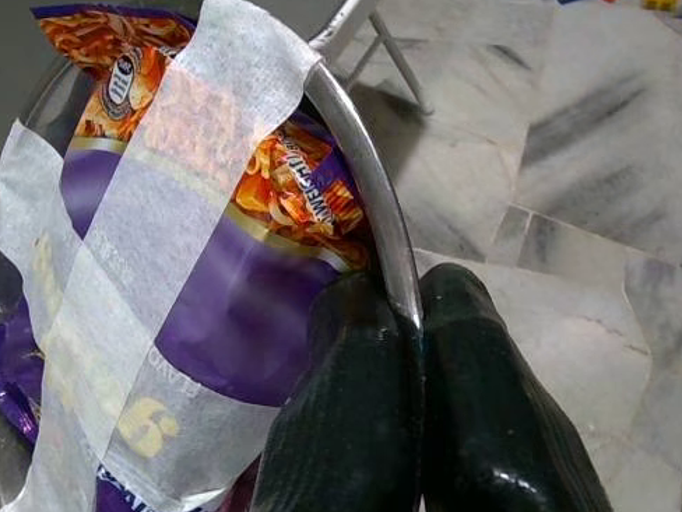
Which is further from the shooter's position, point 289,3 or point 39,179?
point 289,3

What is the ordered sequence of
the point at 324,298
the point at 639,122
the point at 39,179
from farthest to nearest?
1. the point at 639,122
2. the point at 39,179
3. the point at 324,298

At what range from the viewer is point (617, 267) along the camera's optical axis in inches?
37.18

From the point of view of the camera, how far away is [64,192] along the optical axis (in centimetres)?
14.2

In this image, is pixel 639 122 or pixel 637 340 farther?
pixel 639 122

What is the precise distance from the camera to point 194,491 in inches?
4.94

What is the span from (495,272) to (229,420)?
2.923 feet

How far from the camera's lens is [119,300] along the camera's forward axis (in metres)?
0.13

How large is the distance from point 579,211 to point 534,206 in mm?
79

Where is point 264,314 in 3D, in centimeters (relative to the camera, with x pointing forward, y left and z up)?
(10.9, 1.5, -1.1)

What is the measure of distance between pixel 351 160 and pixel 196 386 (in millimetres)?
59

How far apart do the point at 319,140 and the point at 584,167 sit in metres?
1.09

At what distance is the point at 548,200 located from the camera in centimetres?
103.3

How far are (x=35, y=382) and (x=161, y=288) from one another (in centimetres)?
7.8

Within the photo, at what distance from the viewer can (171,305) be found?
0.12m

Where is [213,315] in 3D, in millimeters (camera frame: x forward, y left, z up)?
(110, 25, -12)

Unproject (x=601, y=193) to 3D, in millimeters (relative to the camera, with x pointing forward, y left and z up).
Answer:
(1029, -482, 115)

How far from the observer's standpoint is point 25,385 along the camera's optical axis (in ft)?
0.56

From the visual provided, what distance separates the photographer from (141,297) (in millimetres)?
123

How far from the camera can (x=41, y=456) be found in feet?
0.53

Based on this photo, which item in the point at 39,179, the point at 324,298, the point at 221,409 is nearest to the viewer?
the point at 324,298

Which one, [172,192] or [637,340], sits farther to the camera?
[637,340]
